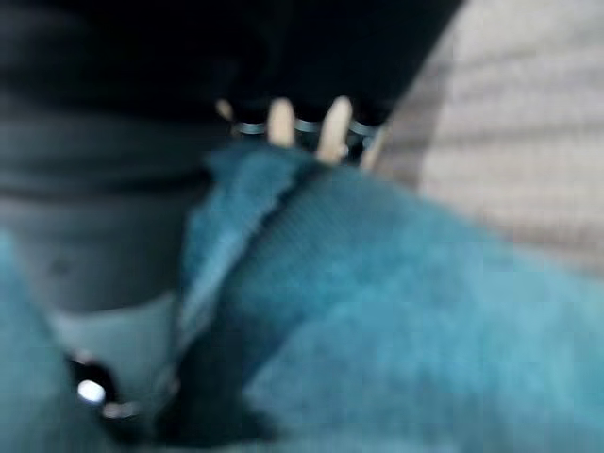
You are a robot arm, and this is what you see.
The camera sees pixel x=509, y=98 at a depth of 0.365 m.
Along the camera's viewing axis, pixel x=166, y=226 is 0.069 m out.
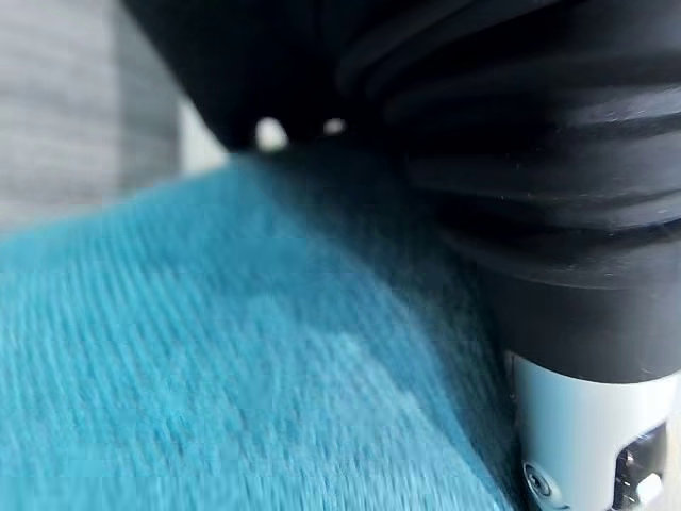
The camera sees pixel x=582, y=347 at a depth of 0.063 m.
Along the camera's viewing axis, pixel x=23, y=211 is 0.243 m out.
